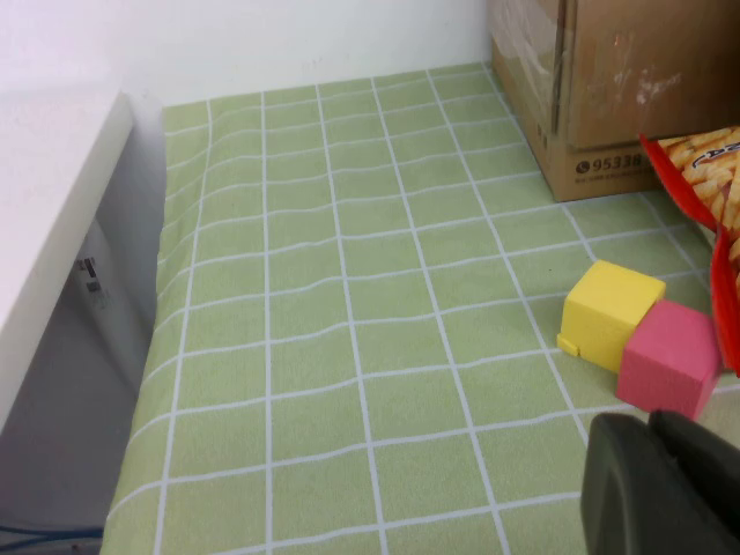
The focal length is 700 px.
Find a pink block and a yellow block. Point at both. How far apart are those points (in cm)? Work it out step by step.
Pink block: at (671, 360), depth ≈ 30.9 cm
Yellow block: at (612, 313), depth ≈ 33.4 cm
Offset in the image plane ≈ 2.6 cm
Depth offset = 33.4 - 30.9 = 2.5 cm
Total distance = √(offset in the image plane² + depth offset²) = √(2.6² + 2.5²) = 3.6 cm
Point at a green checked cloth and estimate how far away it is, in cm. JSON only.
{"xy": [348, 325], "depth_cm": 40.0}
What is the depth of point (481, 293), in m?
0.407
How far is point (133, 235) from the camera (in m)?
0.740
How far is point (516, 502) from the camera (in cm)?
30.6
